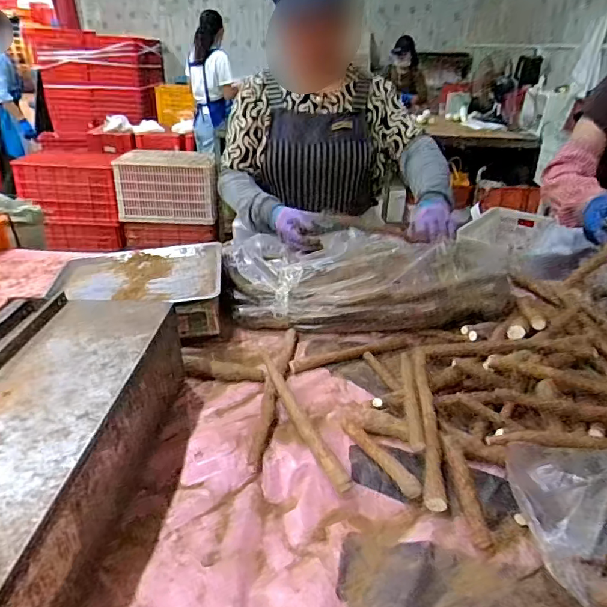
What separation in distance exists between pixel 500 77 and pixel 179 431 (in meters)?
2.58

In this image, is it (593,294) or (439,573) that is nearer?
(439,573)

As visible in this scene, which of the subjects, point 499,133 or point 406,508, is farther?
point 499,133

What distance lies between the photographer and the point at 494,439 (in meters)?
0.59

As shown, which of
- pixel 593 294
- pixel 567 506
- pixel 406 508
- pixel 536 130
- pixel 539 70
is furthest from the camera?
pixel 539 70

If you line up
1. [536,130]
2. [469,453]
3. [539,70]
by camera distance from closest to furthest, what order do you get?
[469,453]
[536,130]
[539,70]

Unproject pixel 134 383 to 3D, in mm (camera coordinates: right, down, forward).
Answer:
(-217, 102, 614)

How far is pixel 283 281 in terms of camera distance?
36.58 inches

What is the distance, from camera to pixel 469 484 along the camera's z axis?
60.7cm

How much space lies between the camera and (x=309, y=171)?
47.38 inches

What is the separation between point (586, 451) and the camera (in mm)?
556

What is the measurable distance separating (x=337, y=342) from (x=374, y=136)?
51.8cm

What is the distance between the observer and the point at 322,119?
114.6 cm

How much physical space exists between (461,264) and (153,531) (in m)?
0.67

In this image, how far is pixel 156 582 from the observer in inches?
20.74

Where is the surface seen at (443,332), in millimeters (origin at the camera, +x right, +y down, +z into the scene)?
(260, 53, 893)

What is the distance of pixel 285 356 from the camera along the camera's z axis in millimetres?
858

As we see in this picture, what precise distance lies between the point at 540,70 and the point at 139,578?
255.5 cm

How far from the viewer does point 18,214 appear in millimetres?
1342

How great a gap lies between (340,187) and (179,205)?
1.81 metres

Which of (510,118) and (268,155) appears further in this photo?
(510,118)

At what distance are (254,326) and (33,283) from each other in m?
0.57

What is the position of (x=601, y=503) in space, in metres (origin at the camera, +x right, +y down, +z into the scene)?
(0.318, 0.214, 0.512)
